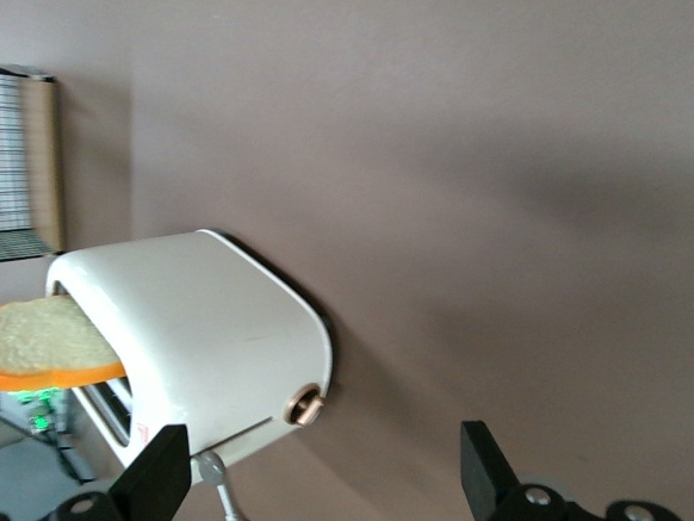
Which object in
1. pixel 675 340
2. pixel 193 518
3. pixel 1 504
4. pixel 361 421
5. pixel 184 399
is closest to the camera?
pixel 675 340

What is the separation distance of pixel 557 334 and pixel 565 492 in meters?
0.106

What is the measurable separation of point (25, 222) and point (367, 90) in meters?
0.871

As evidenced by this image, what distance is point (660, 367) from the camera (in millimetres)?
246

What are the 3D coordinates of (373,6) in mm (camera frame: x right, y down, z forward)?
(20, -185, 332)

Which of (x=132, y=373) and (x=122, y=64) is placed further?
(x=122, y=64)

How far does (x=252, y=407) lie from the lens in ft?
1.113

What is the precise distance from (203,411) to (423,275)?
0.181m

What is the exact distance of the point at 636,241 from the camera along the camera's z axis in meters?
0.245

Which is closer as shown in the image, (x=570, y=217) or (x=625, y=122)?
(x=625, y=122)

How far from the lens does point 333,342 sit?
0.413 meters

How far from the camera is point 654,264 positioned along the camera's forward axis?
241 mm

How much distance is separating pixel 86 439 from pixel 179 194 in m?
0.688

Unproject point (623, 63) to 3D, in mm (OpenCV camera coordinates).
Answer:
(146, -104, 237)

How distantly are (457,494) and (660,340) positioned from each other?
19.2 centimetres

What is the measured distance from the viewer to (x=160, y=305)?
13.72 inches

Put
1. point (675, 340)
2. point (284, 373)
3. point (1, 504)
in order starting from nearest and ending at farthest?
point (675, 340)
point (284, 373)
point (1, 504)

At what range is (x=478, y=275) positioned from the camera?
1.016 ft

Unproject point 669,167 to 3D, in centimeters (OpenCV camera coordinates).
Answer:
(16.6, -4.8, 23.0)

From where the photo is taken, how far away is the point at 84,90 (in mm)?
679

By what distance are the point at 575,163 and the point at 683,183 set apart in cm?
5.4

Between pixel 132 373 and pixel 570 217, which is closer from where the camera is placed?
pixel 570 217

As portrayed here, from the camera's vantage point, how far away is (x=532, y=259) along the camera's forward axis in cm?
28.4
